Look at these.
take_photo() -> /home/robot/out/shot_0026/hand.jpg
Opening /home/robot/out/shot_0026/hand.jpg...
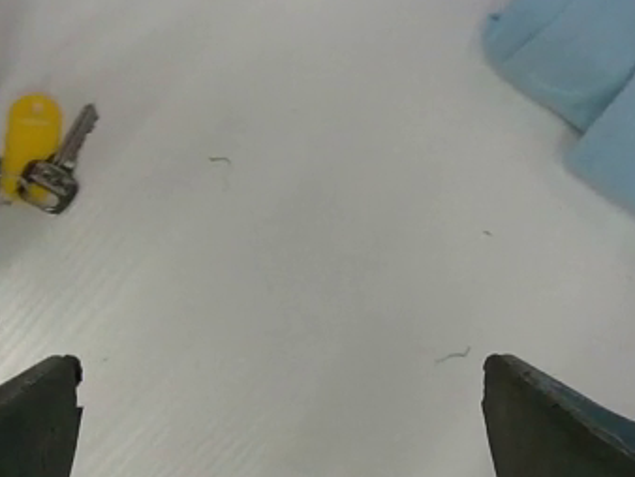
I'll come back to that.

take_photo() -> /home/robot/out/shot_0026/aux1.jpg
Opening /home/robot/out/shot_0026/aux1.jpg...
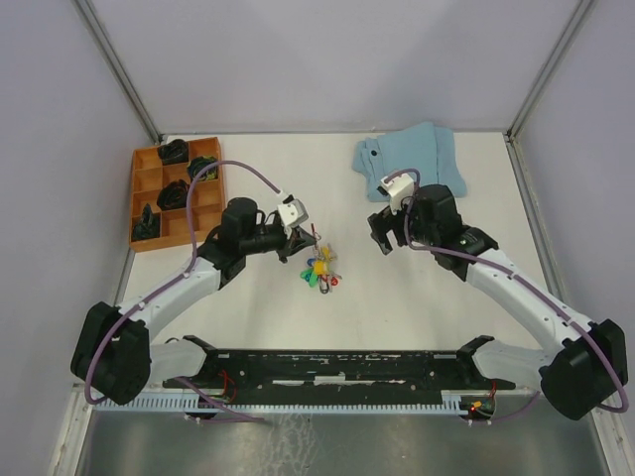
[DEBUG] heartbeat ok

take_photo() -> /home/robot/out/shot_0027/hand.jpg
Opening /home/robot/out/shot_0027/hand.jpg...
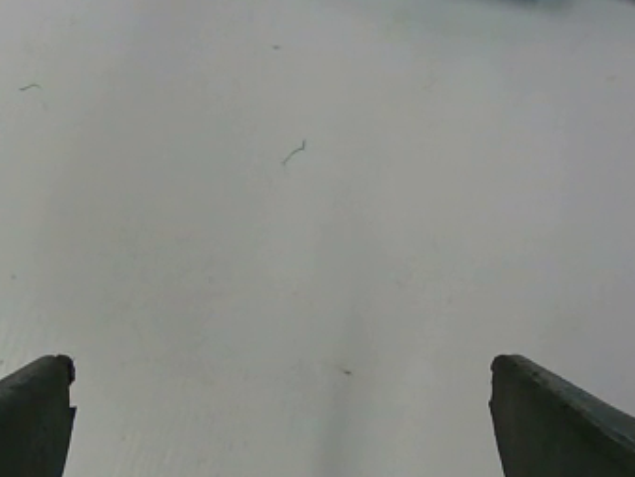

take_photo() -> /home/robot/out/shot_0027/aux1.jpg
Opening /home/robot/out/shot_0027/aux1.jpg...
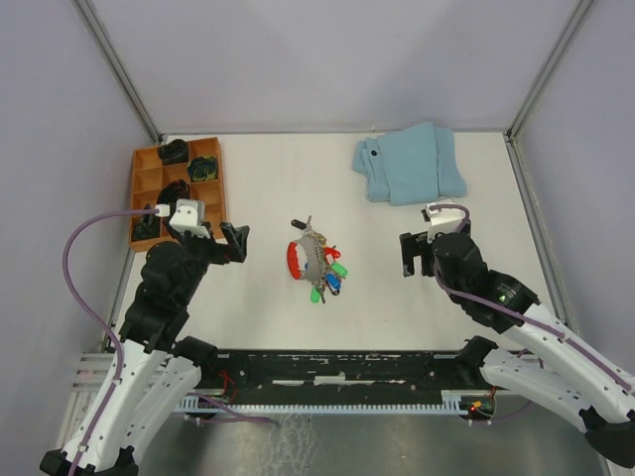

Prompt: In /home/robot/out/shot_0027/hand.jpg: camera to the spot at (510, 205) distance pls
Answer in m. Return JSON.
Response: {"estimate_m": 0.373}

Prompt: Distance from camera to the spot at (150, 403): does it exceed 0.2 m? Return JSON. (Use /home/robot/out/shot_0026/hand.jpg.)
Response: {"estimate": true}

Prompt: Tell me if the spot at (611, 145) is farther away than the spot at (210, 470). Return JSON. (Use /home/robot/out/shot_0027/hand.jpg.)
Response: {"estimate": true}

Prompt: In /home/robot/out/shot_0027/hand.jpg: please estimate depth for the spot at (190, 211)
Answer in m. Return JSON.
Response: {"estimate_m": 0.353}

